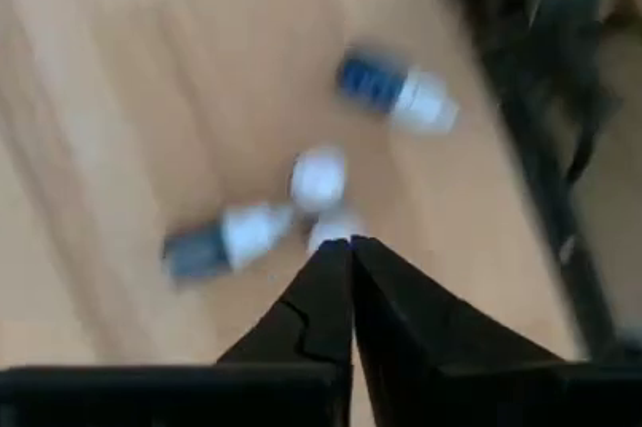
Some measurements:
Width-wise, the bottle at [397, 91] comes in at 2 centimetres.
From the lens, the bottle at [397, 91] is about 19 centimetres away.
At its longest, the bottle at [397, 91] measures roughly 5 centimetres.
